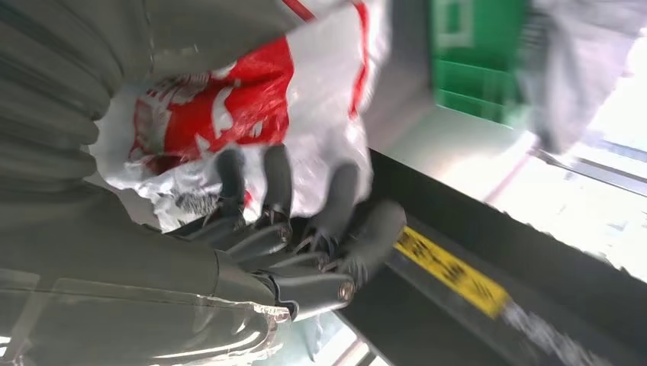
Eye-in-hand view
How far away does point (x=371, y=341) sit from the point where this was shot?
approximately 6.8 inches
Quick one: depth of point (x=359, y=304)?
approximately 7.4 inches
What is the distance between the camera and point (x=538, y=235)?
approximately 6.2 inches
Length of the straight line joining point (x=538, y=235) and point (x=371, y=341)?
approximately 3.9 inches
